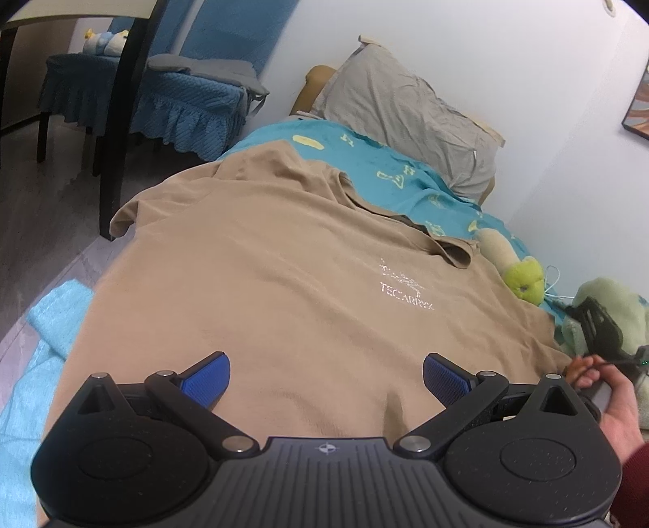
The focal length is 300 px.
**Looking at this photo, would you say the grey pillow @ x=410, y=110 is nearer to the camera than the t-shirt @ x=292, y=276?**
no

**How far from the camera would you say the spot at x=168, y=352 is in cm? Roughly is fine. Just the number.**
14

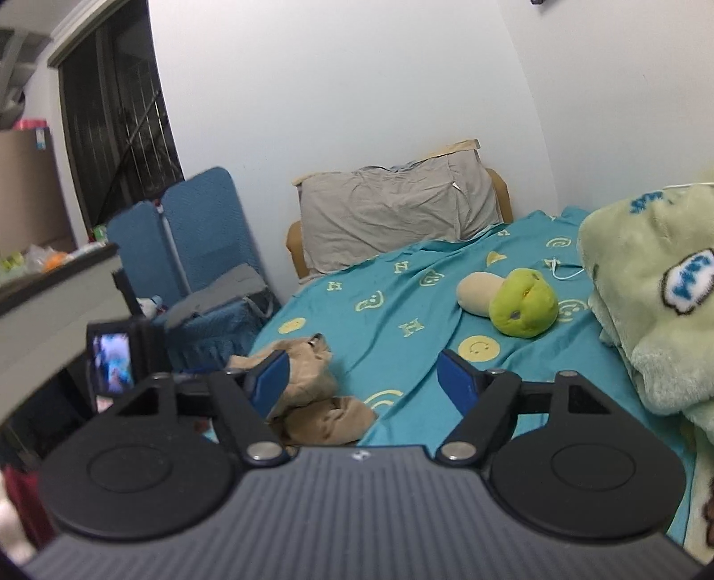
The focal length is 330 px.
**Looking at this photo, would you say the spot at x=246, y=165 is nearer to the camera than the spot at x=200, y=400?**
no

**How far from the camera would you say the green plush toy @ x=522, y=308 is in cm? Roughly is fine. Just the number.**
48

